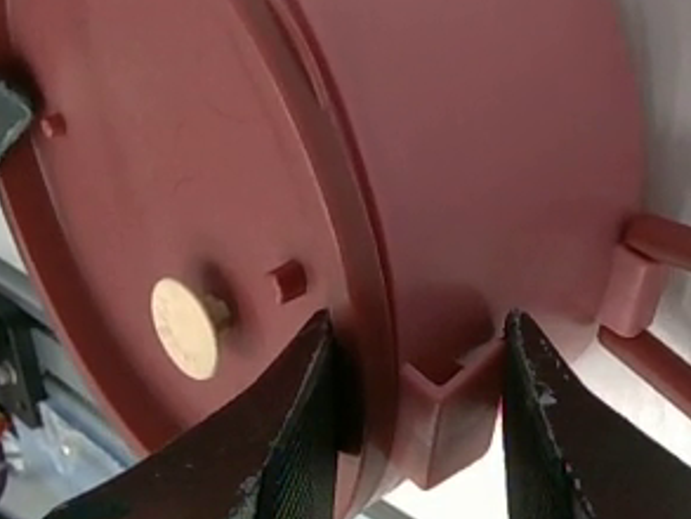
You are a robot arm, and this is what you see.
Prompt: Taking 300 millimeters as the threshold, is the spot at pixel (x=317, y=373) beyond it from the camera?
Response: No.

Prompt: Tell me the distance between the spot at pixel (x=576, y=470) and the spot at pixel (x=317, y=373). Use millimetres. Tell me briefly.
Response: Close to 41 millimeters.

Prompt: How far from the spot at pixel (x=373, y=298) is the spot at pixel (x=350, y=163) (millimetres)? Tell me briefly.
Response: I'd say 19 millimeters.

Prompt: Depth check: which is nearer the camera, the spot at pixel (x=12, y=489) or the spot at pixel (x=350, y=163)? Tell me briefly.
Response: The closer one is the spot at pixel (x=350, y=163).

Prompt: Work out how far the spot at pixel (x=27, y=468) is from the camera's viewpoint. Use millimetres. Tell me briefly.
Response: The depth is 581 millimeters.

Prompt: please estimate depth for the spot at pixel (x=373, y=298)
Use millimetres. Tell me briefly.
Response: Roughly 127 millimeters.

